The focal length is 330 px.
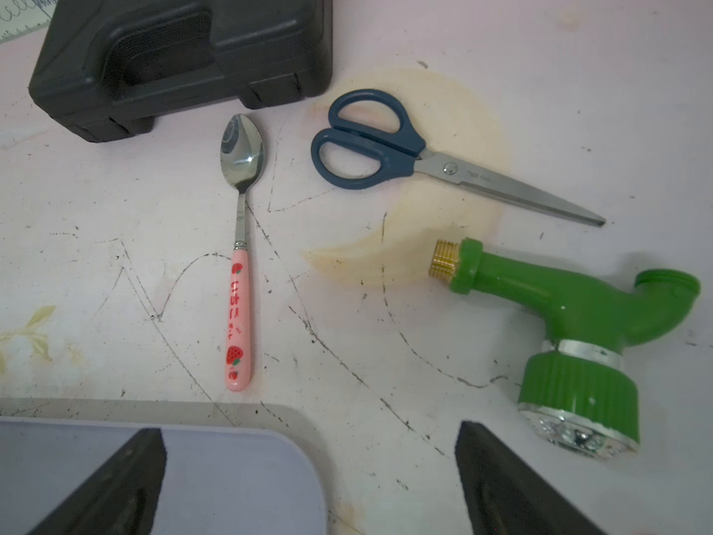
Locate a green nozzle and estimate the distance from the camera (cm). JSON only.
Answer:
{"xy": [578, 323], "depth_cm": 16.1}

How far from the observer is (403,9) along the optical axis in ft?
0.84

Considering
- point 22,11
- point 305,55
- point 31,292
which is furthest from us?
point 22,11

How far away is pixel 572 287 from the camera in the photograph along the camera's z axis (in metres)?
0.17

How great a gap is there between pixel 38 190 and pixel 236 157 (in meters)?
0.22

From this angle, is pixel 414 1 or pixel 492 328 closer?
pixel 492 328

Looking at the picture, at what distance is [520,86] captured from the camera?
22.5 cm

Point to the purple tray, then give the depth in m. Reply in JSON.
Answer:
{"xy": [246, 493], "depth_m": 0.179}

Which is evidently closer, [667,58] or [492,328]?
[492,328]

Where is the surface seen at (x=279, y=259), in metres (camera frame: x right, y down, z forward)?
(-0.052, -0.005, 0.216)

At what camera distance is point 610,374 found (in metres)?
0.15

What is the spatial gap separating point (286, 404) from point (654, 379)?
17.6 centimetres

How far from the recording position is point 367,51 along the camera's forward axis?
25.2cm

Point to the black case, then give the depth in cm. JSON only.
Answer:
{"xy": [184, 38], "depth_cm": 22.3}

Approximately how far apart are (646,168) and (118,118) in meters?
0.35

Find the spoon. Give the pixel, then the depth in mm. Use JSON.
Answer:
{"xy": [241, 250], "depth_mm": 212}

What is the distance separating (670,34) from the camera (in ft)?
0.72

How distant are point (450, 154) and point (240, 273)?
15.0cm

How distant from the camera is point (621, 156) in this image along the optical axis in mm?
203

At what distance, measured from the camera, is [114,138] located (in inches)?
10.25

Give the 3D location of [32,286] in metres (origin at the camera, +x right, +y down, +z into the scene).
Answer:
(-0.272, 0.015, 0.242)
